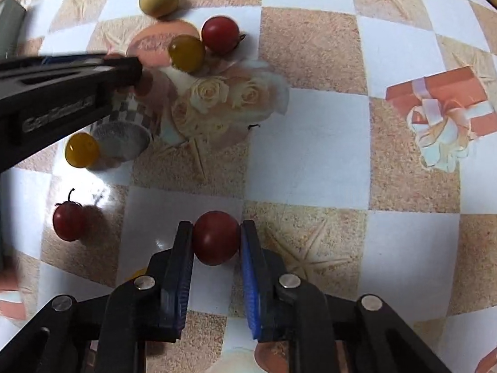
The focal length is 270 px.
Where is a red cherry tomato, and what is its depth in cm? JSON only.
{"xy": [216, 236], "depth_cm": 10.4}
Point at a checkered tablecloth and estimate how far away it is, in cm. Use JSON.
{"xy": [310, 134], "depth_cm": 13.7}
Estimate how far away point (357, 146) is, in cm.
13.0
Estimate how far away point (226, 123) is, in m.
0.147
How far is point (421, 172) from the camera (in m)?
0.119
